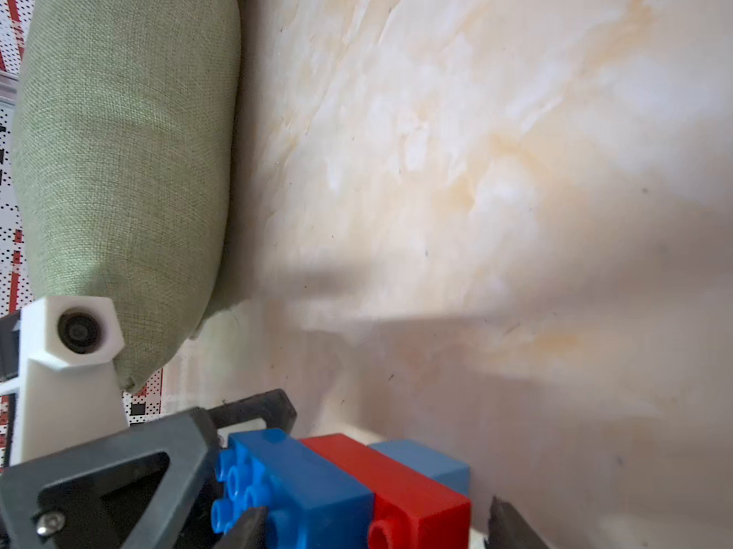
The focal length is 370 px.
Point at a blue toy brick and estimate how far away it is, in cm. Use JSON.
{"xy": [454, 473], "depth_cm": 12.0}
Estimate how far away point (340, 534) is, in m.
0.090
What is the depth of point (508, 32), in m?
0.121
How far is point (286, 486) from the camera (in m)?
0.096
